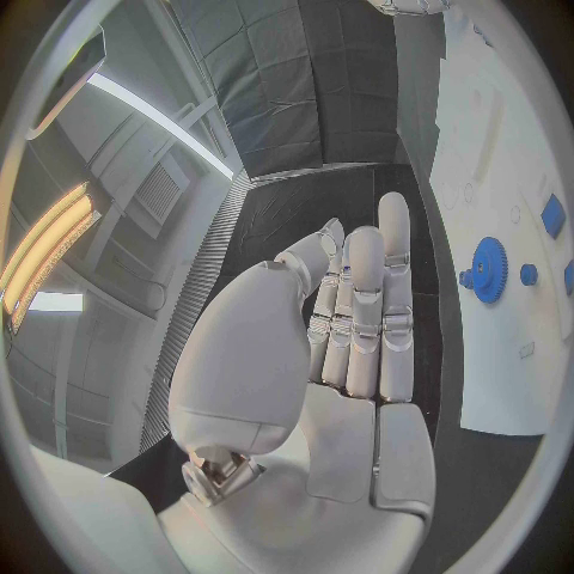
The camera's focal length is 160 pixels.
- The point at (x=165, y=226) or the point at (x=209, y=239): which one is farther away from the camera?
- The point at (x=165, y=226).
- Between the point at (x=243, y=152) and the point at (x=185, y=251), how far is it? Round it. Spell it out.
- One hundred fifteen centimetres.
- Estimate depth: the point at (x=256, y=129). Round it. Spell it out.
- One hundred two centimetres.
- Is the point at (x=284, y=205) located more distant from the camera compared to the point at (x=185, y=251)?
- Nope.
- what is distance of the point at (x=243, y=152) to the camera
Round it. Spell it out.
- One hundred nineteen centimetres.
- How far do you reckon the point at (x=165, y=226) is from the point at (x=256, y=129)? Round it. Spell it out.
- One hundred sixty-seven centimetres.
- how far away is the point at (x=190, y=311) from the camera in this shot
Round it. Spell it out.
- One hundred twenty-six centimetres.
